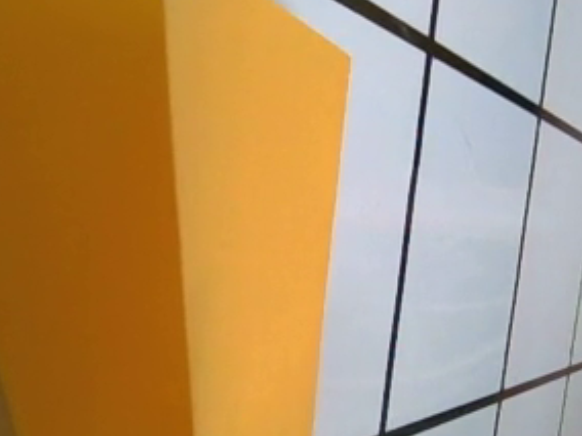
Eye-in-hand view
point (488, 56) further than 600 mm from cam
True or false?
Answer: False.
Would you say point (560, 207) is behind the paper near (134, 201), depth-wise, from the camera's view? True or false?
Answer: True.
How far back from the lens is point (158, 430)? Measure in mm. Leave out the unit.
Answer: 109
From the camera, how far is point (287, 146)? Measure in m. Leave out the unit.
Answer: 0.146
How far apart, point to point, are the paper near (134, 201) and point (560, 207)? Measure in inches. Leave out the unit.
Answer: 10.5
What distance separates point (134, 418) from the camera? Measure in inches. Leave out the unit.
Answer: 4.2
